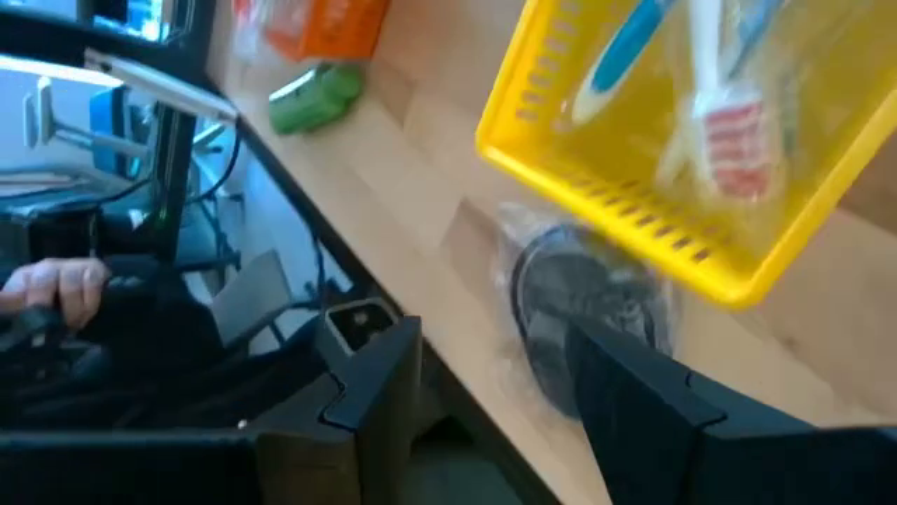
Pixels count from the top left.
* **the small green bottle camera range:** 32.7 cm
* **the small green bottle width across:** 3.6 cm
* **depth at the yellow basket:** 19.2 cm
